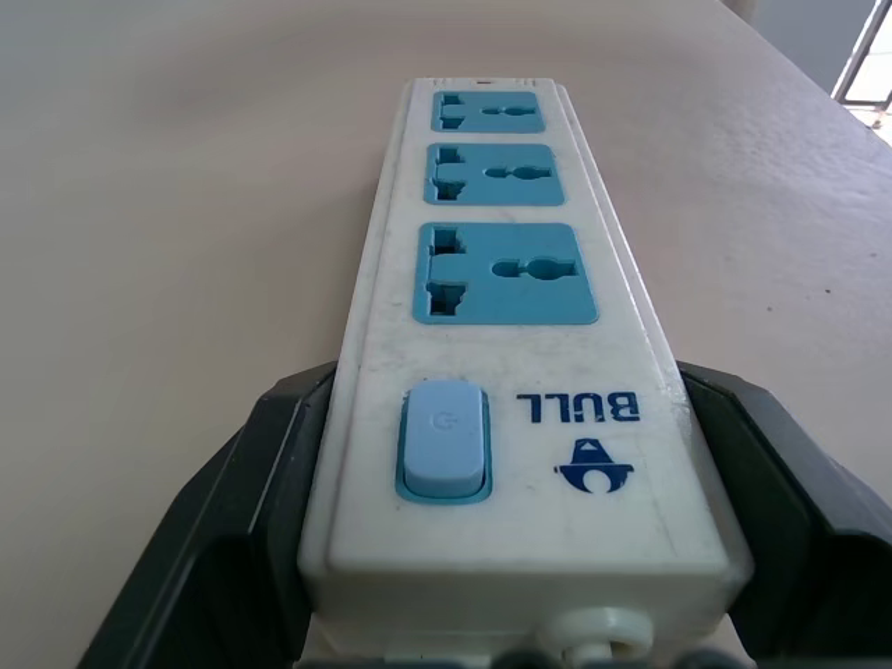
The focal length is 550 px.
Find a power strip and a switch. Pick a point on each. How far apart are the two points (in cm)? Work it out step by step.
Power strip: at (519, 491), depth ≈ 7.1 cm
Switch: at (448, 425), depth ≈ 7.4 cm
Offset in the image plane ≈ 1.2 cm
Depth offset = 7.4 - 7.1 = 0.3 cm
Straight-line distance = sqrt(offset in the image plane^2 + depth offset^2) = sqrt(1.2^2 + 0.3^2) = 1.2 cm
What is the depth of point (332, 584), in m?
0.065
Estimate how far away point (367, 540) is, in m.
0.066
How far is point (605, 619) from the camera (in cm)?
6.5
